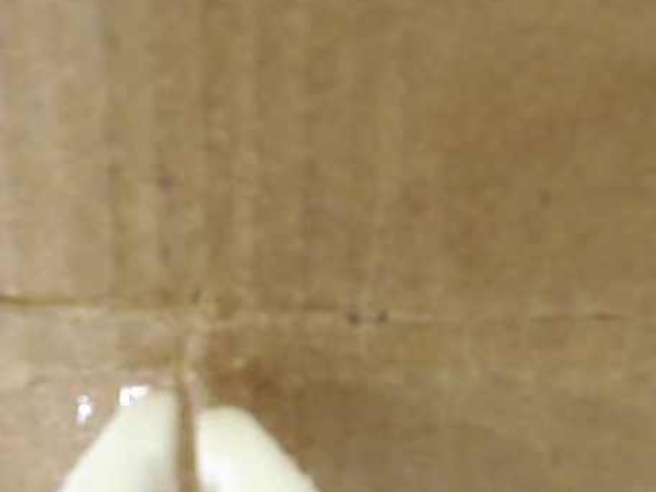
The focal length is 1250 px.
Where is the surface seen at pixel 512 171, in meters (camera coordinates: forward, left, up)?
(0.117, -0.017, 0.007)

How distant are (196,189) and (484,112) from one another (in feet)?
0.09

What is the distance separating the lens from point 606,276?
0.12m

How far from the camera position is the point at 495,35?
0.11 meters

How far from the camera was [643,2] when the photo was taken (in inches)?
4.37

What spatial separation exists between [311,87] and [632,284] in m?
0.04

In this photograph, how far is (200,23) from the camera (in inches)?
4.38

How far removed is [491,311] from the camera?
12.2 cm

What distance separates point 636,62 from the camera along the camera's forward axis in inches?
4.46

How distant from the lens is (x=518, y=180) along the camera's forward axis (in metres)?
0.12

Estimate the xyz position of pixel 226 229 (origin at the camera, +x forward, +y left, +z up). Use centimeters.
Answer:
(11.5, 0.9, 0.2)

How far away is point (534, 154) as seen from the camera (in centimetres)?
11.6

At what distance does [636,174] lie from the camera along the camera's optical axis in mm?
117

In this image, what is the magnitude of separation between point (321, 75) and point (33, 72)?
0.03 m

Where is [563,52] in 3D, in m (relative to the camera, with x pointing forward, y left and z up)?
(0.113, -0.021, 0.018)

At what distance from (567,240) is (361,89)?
0.082ft
